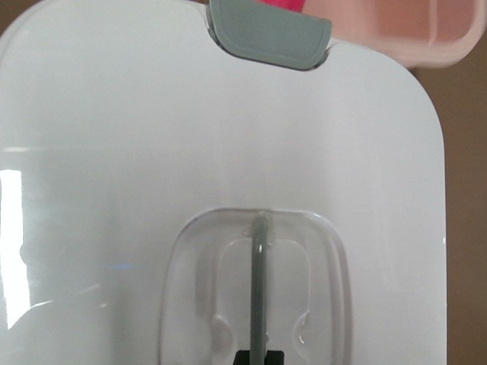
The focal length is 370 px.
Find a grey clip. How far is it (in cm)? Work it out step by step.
Location: (261, 32)
Edges: (210, 19), (325, 50)
Size in pixels = sqrt((325 - 210)^2 + (50 - 19)^2) = 119 px
Physical size ≈ 6.2 cm
Distance from the camera = focal length * physical size / size in pixels = 370 * 6.2 / 119 = 19.3 cm
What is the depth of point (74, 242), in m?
0.16
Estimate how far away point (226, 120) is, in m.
0.19
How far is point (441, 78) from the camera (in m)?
0.46
